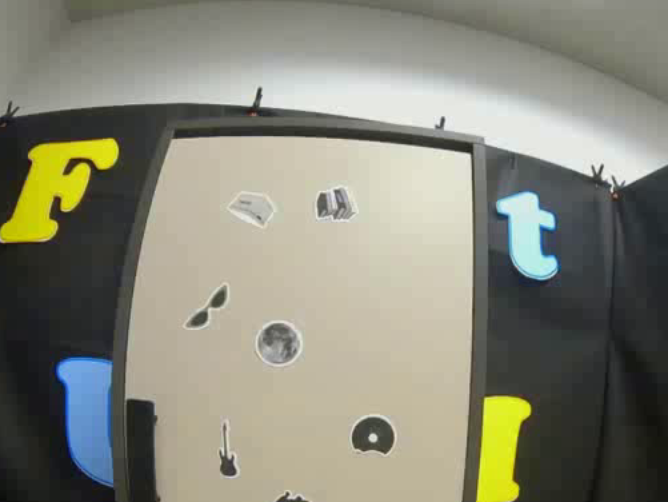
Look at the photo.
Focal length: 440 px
Operator: Estimate the distance from the camera to the spot at (x=235, y=80). I need it in m.
Robot: Around 1.209 m
Operator: Where along the depth axis is the spot at (x=512, y=40), counting from the camera, in m?
Robot: Around 1.758 m
Operator: Where along the depth axis is the spot at (x=90, y=302), counting from the camera, in m?
Robot: Around 0.836 m
Operator: Please report the distance between the lens and the spot at (x=647, y=70). I need it in m.
Robot: Around 1.591 m
Operator: Work out how far the spot at (x=506, y=159) is from the camera's viewpoint. I need it in m.
Robot: Around 1.115 m
